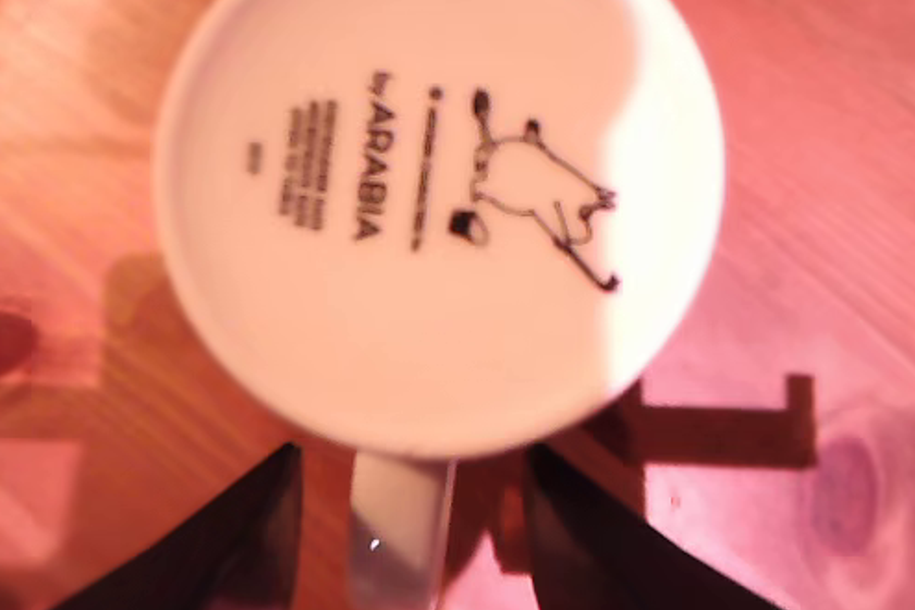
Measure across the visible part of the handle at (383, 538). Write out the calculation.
Actual size ≈ 1.5 cm
Opposite edges: (349, 535), (447, 545)
Size in pixels = √((447 - 349)² + (545 - 535)²) = 99 px
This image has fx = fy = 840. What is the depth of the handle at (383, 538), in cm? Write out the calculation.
Distance = focal length · actual size / size in pixels = 840 · 1.5 / 99 = 12.7 cm
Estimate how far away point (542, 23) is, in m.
0.10
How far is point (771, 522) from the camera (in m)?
0.17
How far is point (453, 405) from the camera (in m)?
0.10
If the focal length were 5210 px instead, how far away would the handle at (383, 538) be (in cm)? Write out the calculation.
Distance = focal length · actual size / size in pixels = 5210 · 1.5 / 99 = 78.9 cm
